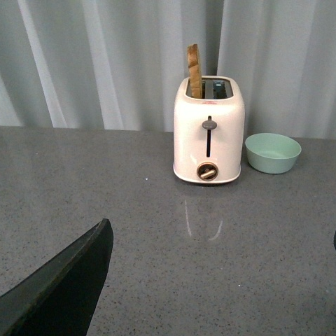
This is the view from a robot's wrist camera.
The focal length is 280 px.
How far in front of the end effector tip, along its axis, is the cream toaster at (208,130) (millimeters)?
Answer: about 364 millimeters
